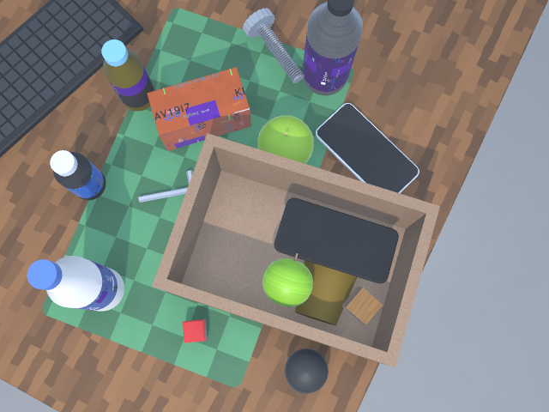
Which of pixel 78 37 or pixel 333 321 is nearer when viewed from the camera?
pixel 333 321

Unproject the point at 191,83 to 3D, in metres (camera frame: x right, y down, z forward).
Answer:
(-0.111, -0.164, 0.825)

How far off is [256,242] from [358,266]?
0.162 m

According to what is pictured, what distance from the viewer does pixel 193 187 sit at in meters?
0.751

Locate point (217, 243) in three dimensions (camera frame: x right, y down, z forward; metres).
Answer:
(-0.080, 0.052, 0.856)

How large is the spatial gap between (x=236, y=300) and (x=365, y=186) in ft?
0.791

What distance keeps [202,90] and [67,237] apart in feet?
0.922

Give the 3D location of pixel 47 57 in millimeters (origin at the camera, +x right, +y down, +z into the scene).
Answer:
(-332, -217, 895)

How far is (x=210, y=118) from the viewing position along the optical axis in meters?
0.815

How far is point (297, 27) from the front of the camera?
0.925 metres

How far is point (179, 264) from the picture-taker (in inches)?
30.89

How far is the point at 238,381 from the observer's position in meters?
0.822

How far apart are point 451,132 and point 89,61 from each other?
538mm

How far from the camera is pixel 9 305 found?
84.0 cm

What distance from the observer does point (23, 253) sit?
2.803 ft

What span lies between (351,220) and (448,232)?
0.884m

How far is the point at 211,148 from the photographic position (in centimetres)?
76.1

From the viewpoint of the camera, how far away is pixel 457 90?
907 millimetres

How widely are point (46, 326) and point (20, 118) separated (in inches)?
11.76
